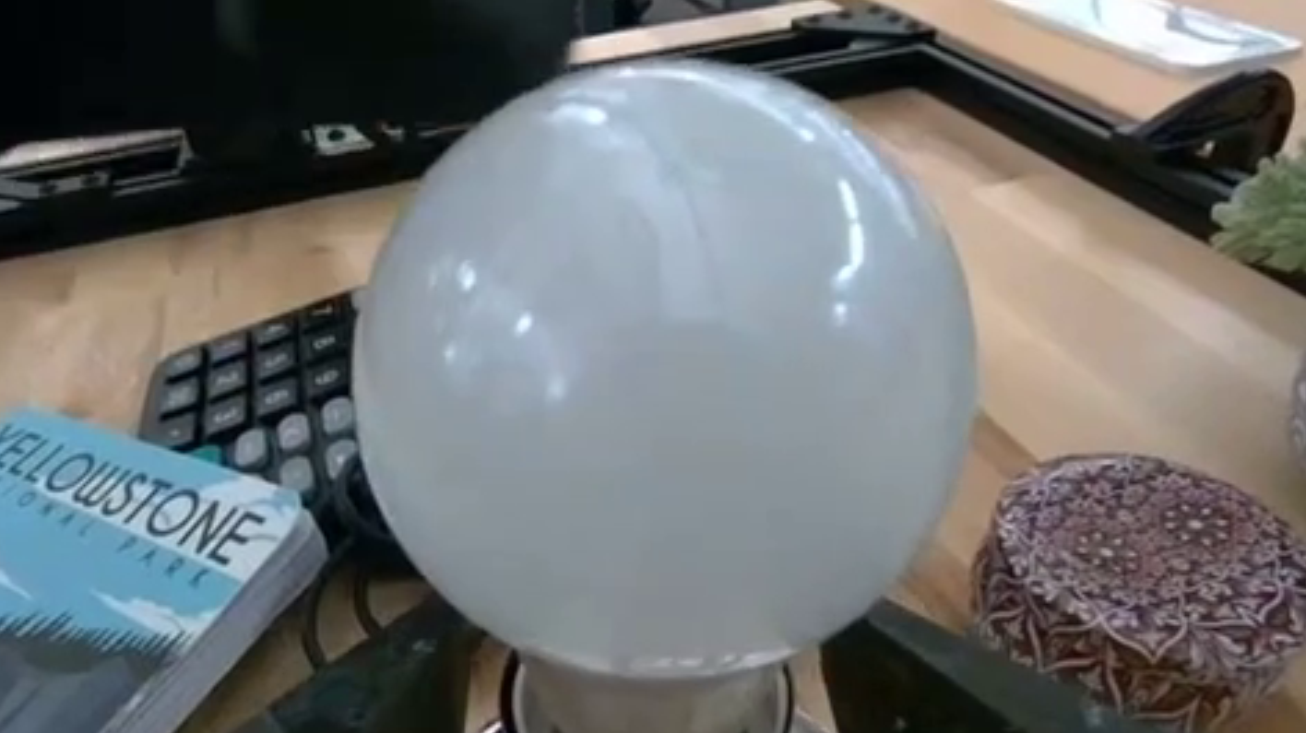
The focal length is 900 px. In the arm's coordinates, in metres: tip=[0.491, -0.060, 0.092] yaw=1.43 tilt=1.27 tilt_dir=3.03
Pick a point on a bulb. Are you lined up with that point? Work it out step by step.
Bulb: at (665, 341)
Going straight down, the gripper lands at: (652, 649)
Offset right in the image ≈ 0.002 m
Offset up in the image ≈ -0.018 m (measured parallel to the ground, though from here the point appears above the landing spot)
Image right, in the arm's axes = (cos(yaw), sin(yaw)) = (cos(1.43), sin(1.43)) = (0.140, 0.990)
Image up, in the arm's axes = (-sin(yaw), cos(yaw)) = (-0.990, 0.140)
Move = offset right × image right + offset up × image up = 0.002 × (0.140, 0.990) + (-0.018) × (-0.990, 0.140) = (0.018, -0.001) m
New position = tip + move = (0.491, -0.060) + (0.018, -0.001) = (0.509, -0.061) m
Distance to move = √(0.018² + (-0.001)²) = 0.018 m
Lined up (within 0.02 m)? 0.018 < 0.02, so yes
